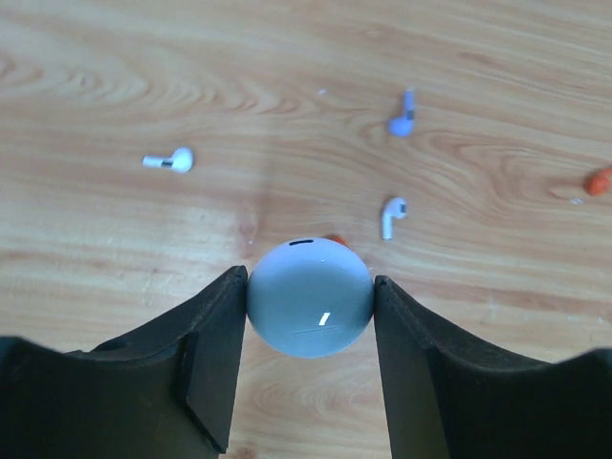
Taking the spot at 273,324 as the reference, the spot at 531,145 is farther away by 0.16 m.
Taking the spot at 512,367 as the reference, the spot at 165,192 is farther away by 0.20 m.
Taking the spot at 379,284 as the reference, the spot at 552,118 is farther away by 0.15 m.
The camera sees the spot at 115,179 at a depth of 0.26 m.
